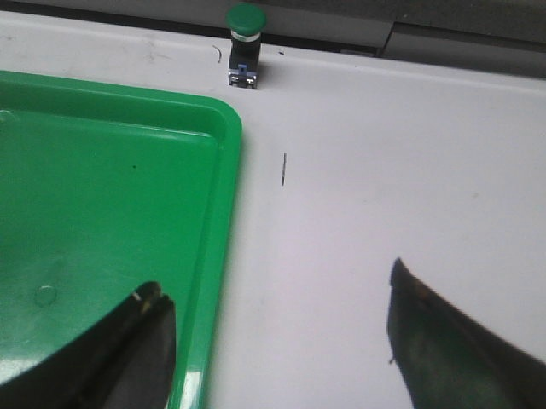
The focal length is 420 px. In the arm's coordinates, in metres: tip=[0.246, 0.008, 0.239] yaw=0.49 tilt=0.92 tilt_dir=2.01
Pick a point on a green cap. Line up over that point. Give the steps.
Green cap: at (245, 19)
Going straight down, the gripper lands at: (260, 401)
Error right in the image ≈ -0.018 m
Error up in the image ≈ 0.309 m
Image right, in the arm's axes = (cos(yaw), sin(yaw)) = (cos(0.49), sin(0.49)) = (0.882, 0.471)
Image up, in the arm's axes = (-sin(yaw), cos(yaw)) = (-0.471, 0.882)
Move = error right × image right + error up × image up = -0.018 × (0.882, 0.471) + 0.309 × (-0.471, 0.882) = (-0.161, 0.264) m
Goal = tip + move = (0.246, 0.008) + (-0.161, 0.264) = (0.085, 0.272) m
Length of the move = √((-0.161)² + 0.264²) = 0.309 m
Lined up before the move (within 0.02 m)? 0.309 ≥ 0.02, so no
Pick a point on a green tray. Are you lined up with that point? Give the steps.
Green tray: at (118, 175)
Going straight down, the gripper lands at: (260, 401)
Error right in the image ≈ -0.129 m
Error up in the image ≈ 0.182 m
Image right, in the arm's axes = (cos(yaw), sin(yaw)) = (cos(0.49), sin(0.49)) = (0.882, 0.471)
Image up, in the arm's axes = (-sin(yaw), cos(yaw)) = (-0.471, 0.882)
Move = error right × image right + error up × image up = -0.129 × (0.882, 0.471) + 0.182 × (-0.471, 0.882) = (-0.200, 0.100) m
Goal = tip + move = (0.246, 0.008) + (-0.200, 0.100) = (0.046, 0.108) m
Length of the move = √((-0.200)² + 0.100²) = 0.224 m
Lined up (within 0.02 m)? 0.224 ≥ 0.02, so no
